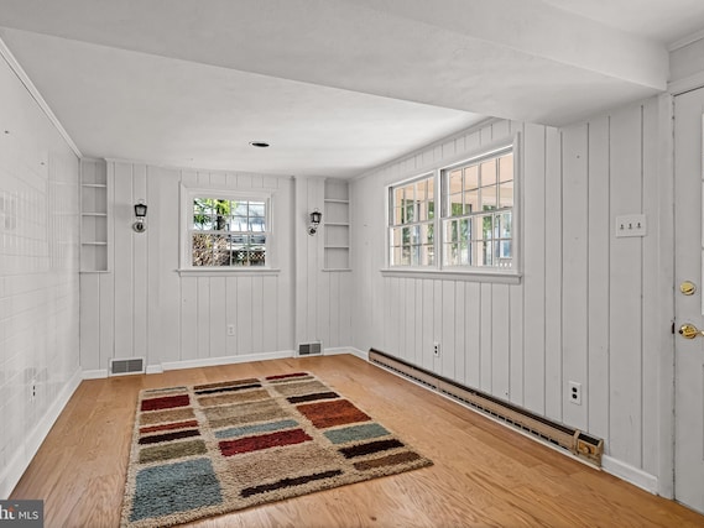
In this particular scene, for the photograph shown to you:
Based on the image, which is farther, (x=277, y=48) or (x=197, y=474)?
(x=197, y=474)

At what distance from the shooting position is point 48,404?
338cm

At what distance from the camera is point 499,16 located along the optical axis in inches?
71.8

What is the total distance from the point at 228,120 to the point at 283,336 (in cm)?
313

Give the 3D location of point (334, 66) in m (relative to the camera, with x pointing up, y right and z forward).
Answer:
(0.89, -0.08, 2.00)

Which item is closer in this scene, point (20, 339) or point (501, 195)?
point (20, 339)

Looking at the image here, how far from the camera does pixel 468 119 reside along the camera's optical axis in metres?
3.54

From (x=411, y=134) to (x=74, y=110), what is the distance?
8.81ft

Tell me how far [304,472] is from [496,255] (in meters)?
2.23

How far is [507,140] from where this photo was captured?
11.1 feet

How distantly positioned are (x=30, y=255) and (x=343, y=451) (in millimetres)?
2405

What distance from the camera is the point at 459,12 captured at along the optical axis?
1732mm

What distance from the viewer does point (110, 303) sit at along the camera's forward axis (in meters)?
4.94

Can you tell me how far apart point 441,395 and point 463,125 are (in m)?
2.42

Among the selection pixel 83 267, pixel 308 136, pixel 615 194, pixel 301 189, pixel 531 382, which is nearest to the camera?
pixel 615 194

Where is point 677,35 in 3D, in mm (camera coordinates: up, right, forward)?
(1151, 1637, 2221)

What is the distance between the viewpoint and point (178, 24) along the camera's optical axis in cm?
163

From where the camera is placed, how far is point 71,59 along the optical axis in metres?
2.50

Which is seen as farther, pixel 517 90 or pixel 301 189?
pixel 301 189

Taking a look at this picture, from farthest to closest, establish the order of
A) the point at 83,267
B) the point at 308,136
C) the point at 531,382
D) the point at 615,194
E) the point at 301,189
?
the point at 301,189, the point at 83,267, the point at 308,136, the point at 531,382, the point at 615,194

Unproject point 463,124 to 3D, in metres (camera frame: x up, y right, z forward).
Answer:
(1.16, 0.92, 3.67)

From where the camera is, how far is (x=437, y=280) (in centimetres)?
428

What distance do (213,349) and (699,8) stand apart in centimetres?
527
